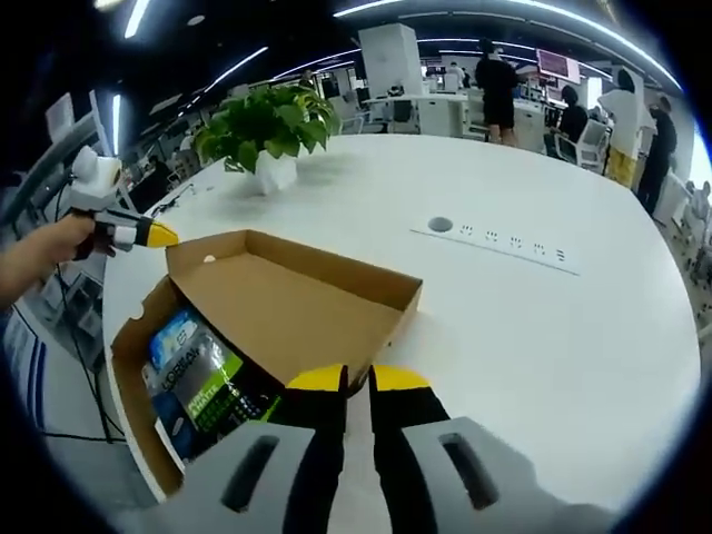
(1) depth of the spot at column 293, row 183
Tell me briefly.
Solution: About 61.8cm from the camera.
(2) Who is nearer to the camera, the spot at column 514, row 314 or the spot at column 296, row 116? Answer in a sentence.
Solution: The spot at column 514, row 314 is nearer.
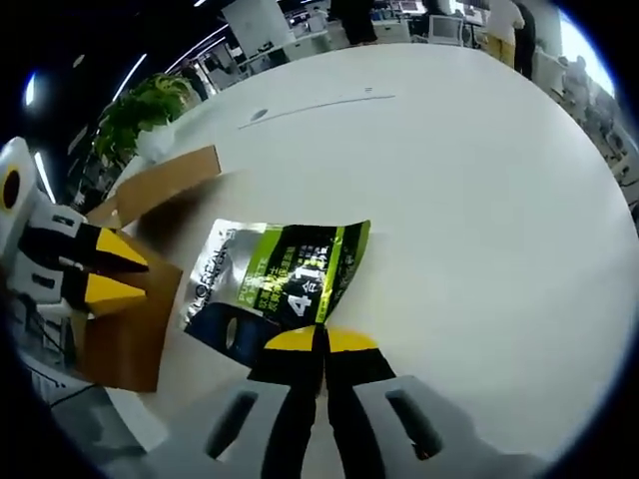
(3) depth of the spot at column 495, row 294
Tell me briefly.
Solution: About 9.6cm from the camera.
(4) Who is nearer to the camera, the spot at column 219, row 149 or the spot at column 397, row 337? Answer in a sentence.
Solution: The spot at column 397, row 337 is nearer.
